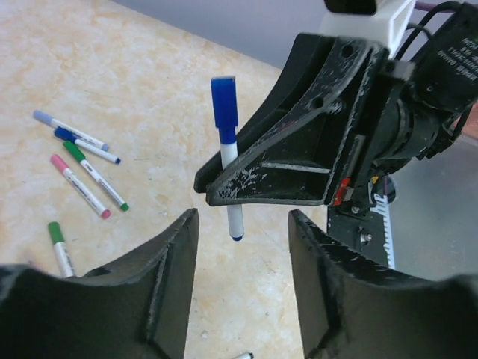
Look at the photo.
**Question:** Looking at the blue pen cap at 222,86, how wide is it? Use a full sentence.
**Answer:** The blue pen cap at 222,86 is approximately 0.011 meters in width.

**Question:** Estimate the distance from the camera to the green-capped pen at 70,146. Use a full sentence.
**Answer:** The depth of the green-capped pen at 70,146 is 0.430 meters.

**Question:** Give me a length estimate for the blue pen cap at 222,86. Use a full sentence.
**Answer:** Judging from the image, the blue pen cap at 222,86 is about 0.034 meters long.

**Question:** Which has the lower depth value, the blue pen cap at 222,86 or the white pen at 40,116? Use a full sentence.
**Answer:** Out of the blue pen cap at 222,86 and the white pen at 40,116, closest to the camera is the blue pen cap.

